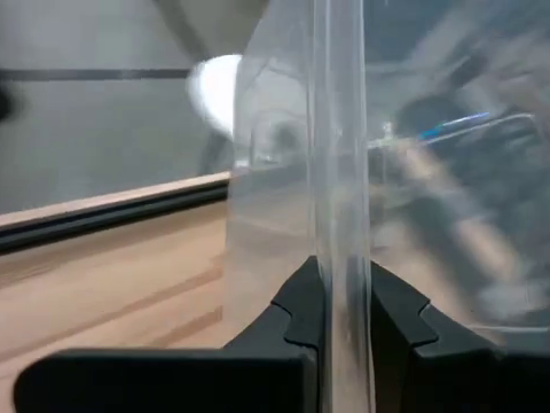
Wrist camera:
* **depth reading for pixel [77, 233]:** 0.40 metres.
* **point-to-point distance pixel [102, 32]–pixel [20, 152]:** 0.98 metres.
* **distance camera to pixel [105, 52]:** 2.02 metres.
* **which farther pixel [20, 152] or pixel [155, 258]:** Pixel [20, 152].
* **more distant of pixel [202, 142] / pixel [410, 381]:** Pixel [202, 142].
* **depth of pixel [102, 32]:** 2.11 metres.
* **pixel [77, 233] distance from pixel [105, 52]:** 1.94 metres.
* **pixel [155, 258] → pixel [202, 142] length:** 1.53 metres.
